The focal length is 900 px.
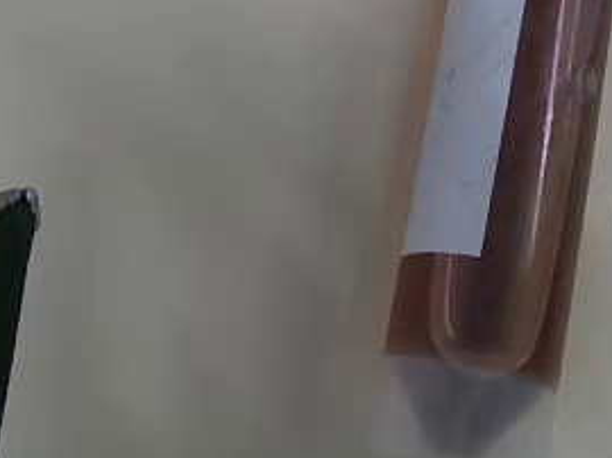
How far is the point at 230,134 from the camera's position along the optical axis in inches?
6.22

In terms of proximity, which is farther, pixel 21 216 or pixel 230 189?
pixel 230 189

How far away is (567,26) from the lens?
13.9 centimetres

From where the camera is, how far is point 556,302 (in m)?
0.137

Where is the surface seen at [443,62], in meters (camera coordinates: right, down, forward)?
(0.022, -0.027, 0.146)

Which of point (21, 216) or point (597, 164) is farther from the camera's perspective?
point (597, 164)

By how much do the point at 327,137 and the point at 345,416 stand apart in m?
0.048

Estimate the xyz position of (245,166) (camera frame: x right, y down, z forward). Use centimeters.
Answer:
(-1.1, -1.1, 15.6)

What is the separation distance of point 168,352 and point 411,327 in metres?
0.040

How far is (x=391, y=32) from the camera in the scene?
0.534 ft

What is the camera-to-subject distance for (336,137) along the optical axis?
15.8 cm

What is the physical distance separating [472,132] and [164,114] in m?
0.056

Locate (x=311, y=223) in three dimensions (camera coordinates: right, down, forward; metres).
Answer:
(0.001, -0.001, 0.154)

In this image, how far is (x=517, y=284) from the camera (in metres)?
0.131

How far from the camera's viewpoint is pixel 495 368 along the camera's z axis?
133mm

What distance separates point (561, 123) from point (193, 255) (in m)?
0.063

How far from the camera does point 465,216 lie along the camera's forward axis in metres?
0.134

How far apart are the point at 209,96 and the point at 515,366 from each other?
70 millimetres

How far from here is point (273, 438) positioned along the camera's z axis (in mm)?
144

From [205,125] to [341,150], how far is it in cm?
2.4
